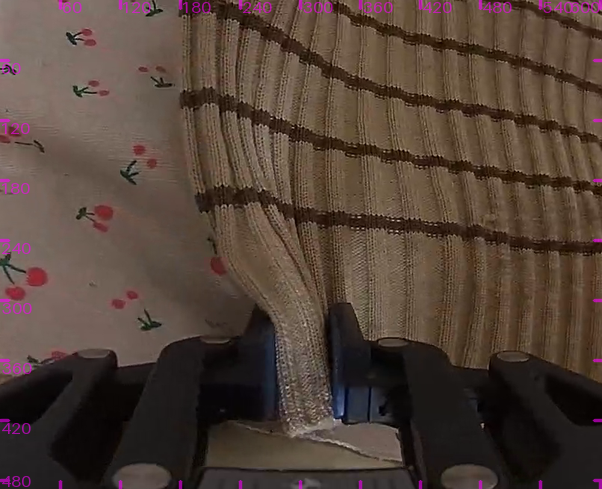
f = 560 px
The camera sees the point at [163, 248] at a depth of 16.8 cm.
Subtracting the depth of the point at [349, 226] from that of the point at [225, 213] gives -3.3 cm.
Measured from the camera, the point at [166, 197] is 16.7 cm away.
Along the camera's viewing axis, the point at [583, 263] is 19.8 cm out.
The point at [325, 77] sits 18.4 cm from the camera.
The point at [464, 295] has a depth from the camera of 18.1 cm.
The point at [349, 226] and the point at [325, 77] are 5.3 cm apart.
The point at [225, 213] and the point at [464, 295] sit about 8.8 cm from each other.
